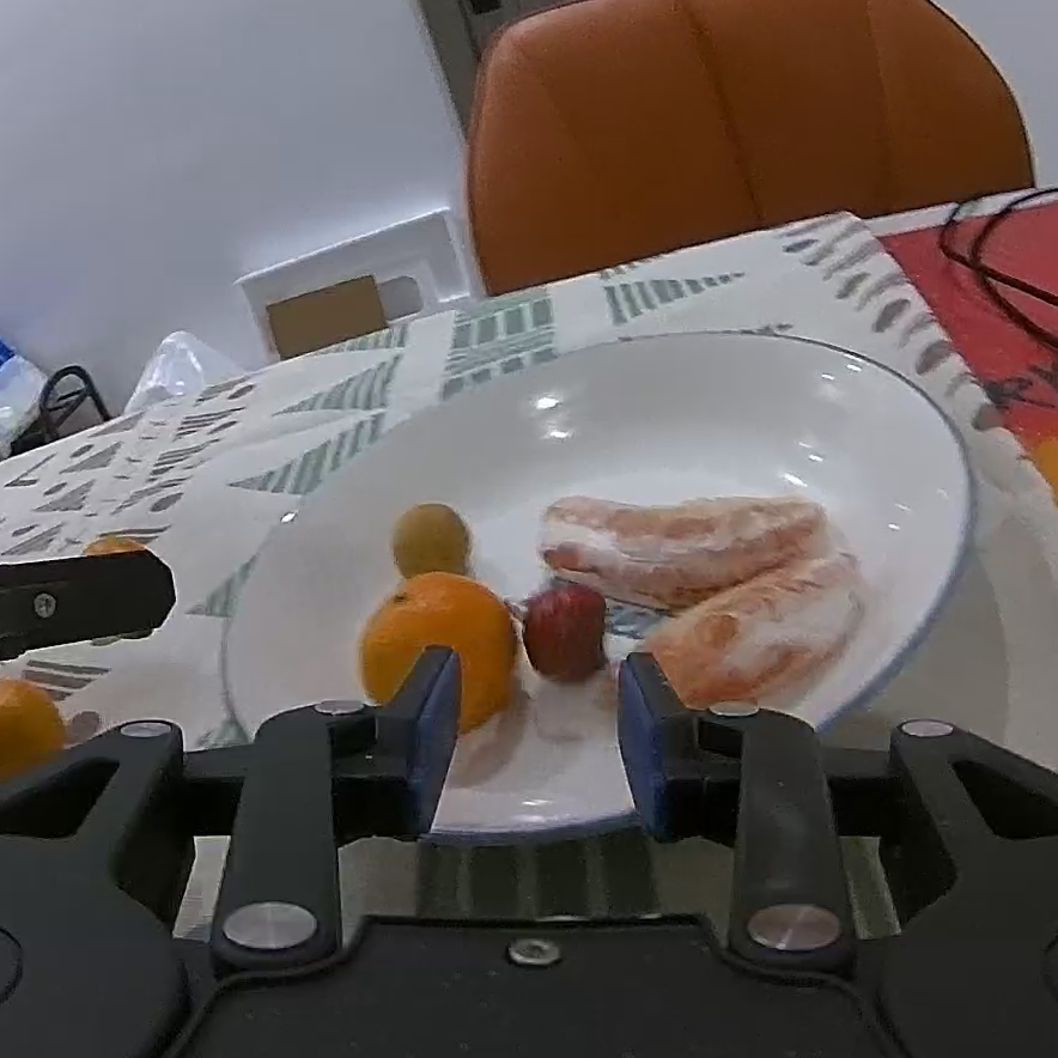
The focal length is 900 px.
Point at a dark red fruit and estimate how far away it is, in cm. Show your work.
Location: (564, 630)
Edges: (564, 583), (564, 683)
Size in pixels = 683 - 583 = 100 px
True size ≈ 2.6 cm
Depth = focal length · true size / size in pixels = 900 · 2.6 / 100 = 23.4 cm
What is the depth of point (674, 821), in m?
0.092
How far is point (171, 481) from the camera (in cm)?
42.9
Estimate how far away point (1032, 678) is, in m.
0.179
